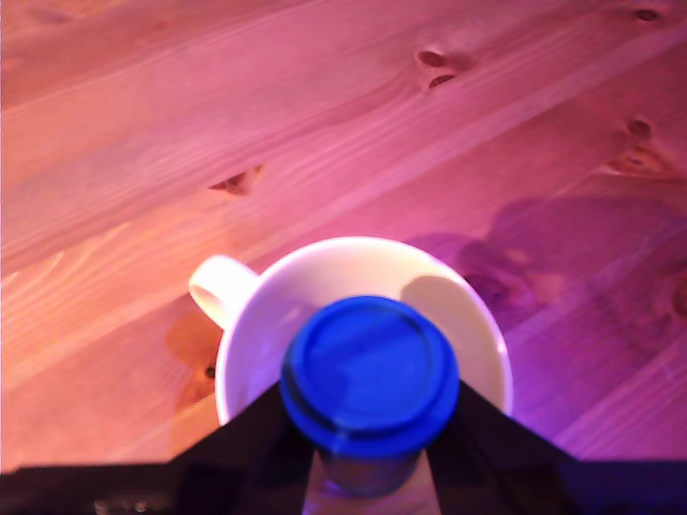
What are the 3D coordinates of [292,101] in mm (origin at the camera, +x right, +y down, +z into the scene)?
(-31, -91, 273)

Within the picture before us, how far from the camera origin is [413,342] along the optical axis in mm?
102

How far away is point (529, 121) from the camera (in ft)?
0.930

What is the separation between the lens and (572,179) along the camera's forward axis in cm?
26.9

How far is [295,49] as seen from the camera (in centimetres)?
28.9

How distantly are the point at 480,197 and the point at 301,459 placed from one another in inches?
7.54

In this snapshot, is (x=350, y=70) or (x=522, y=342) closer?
(x=522, y=342)

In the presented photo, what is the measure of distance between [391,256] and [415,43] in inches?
8.00

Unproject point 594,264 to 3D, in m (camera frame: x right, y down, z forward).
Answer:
(0.126, 0.001, 0.248)

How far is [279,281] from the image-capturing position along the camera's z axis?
0.479 feet

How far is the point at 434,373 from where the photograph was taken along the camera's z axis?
9.6cm

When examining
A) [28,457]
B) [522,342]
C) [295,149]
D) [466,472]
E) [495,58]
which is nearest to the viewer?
[466,472]

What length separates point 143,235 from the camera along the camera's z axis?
23.1cm

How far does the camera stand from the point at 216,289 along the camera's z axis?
15.2 centimetres

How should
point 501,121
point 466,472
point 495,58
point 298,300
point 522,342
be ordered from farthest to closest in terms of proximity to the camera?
point 495,58
point 501,121
point 522,342
point 298,300
point 466,472

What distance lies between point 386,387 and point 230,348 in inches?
2.11

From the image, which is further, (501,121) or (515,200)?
(501,121)

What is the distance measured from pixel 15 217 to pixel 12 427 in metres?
0.097

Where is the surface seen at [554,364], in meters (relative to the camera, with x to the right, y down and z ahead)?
(0.095, 0.047, 0.224)

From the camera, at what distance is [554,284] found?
24.1 cm

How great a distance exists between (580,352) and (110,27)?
31.0 cm

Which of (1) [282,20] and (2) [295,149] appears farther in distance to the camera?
(1) [282,20]

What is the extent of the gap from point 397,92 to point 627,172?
13.7cm
